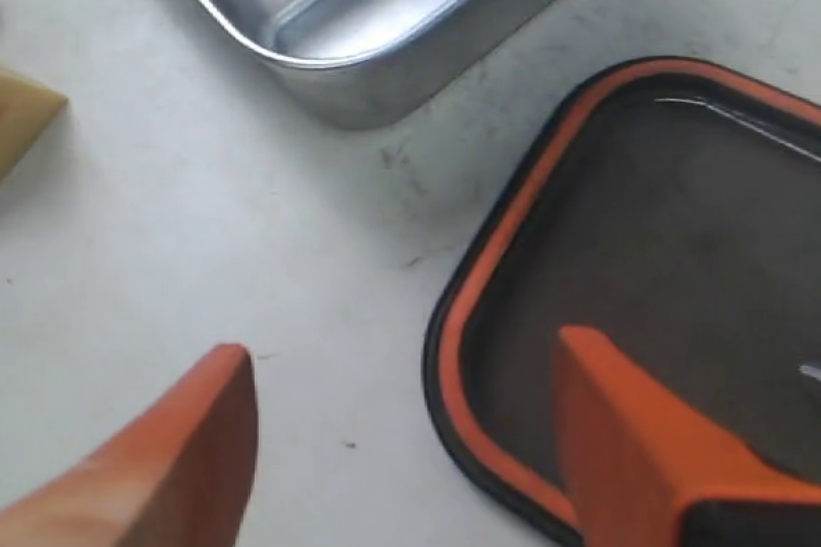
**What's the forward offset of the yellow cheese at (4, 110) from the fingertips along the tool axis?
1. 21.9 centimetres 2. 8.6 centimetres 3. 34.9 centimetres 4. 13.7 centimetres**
4

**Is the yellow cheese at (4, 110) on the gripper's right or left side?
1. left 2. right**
1

